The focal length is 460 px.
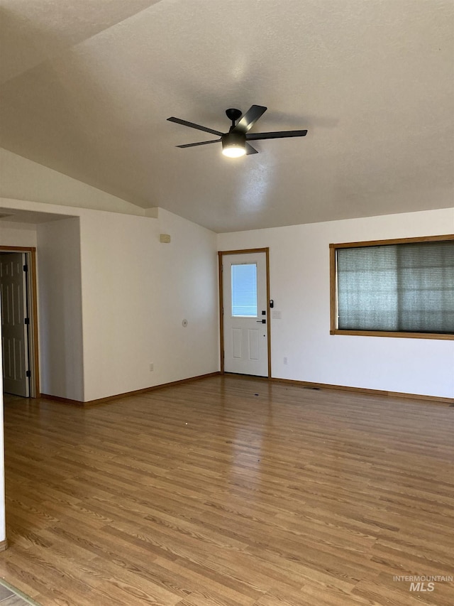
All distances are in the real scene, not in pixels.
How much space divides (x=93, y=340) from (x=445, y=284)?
4581mm

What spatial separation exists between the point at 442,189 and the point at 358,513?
12.6ft

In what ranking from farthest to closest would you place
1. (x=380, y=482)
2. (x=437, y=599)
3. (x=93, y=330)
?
(x=93, y=330)
(x=380, y=482)
(x=437, y=599)

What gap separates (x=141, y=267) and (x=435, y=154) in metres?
4.01

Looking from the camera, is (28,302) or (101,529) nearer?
(101,529)

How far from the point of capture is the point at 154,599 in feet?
7.14

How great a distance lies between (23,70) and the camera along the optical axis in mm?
3020

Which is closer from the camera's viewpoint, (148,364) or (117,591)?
(117,591)

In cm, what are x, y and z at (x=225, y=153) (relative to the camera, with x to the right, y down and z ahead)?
(-1, -123, 379)

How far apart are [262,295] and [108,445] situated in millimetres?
3823

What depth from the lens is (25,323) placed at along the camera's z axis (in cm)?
654

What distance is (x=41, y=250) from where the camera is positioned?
643 centimetres

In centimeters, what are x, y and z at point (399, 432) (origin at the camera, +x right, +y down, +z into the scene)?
(174, 131, 464)

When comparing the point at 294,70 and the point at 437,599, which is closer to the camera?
the point at 437,599

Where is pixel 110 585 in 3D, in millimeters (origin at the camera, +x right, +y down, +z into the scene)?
(-584, 1410, 2293)

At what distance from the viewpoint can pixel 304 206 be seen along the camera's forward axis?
6215 mm

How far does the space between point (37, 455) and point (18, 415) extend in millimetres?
1630

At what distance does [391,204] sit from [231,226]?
2.64m

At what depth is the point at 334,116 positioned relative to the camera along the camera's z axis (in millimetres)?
4031

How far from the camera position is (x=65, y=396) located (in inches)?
243

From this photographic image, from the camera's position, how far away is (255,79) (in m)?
3.60

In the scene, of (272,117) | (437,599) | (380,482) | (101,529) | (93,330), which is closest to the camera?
(437,599)

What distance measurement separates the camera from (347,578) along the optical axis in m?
2.32
